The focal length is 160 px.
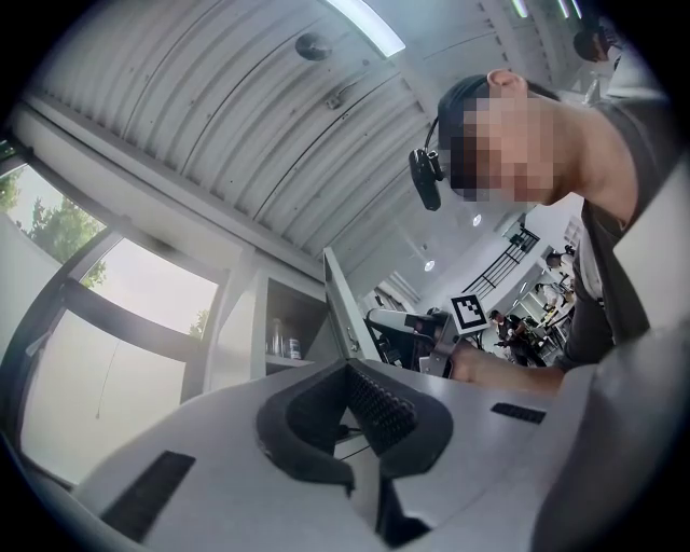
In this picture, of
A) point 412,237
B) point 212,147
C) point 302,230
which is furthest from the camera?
point 412,237

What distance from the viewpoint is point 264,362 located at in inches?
10.45

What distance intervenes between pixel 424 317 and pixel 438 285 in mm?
6662

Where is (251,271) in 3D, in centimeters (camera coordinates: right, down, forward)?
(-63.5, -4.4, 104.3)

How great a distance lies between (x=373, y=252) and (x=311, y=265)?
30.06 inches

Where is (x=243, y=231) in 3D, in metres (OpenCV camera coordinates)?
(-0.778, -0.360, 1.125)

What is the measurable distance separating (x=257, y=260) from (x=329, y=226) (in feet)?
2.418

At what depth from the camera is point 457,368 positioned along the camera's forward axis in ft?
0.674

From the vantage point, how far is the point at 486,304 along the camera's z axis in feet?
15.200

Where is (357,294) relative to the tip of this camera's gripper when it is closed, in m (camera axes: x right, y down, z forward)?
(0.156, 0.152, 1.794)

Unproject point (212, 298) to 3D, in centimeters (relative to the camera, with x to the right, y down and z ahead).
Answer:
(-94.8, 15.0, 99.7)

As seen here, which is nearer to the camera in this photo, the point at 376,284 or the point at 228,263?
the point at 228,263

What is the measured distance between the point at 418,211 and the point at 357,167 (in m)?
0.884

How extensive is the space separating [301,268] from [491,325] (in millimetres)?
1483

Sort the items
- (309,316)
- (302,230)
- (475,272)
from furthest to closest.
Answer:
1. (475,272)
2. (302,230)
3. (309,316)

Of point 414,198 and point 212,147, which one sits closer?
point 212,147

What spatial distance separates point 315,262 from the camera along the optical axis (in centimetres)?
165.8

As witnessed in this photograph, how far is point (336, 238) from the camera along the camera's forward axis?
1.651 metres

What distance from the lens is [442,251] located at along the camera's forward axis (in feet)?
16.182

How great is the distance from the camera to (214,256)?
1.065 meters

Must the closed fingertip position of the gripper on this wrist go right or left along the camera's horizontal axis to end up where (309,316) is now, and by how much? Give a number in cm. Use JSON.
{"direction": "left", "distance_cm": 13.5}

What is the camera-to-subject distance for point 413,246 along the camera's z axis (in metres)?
1.705

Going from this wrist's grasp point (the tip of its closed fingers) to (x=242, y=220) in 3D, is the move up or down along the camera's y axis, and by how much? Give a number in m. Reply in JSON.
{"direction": "up", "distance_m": 0.506}

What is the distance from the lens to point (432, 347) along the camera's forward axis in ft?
0.780

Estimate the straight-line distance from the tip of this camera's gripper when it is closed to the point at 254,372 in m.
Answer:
0.234

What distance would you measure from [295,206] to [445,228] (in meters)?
4.655

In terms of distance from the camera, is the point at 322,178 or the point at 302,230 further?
the point at 302,230
